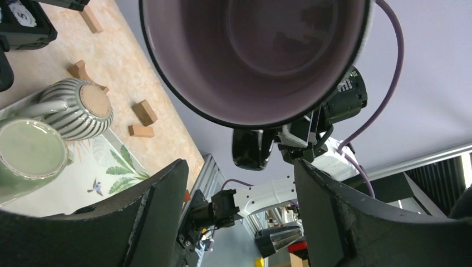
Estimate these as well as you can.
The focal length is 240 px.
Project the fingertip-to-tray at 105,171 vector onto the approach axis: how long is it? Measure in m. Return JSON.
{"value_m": 0.157}

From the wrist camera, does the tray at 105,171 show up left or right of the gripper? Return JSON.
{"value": "left"}

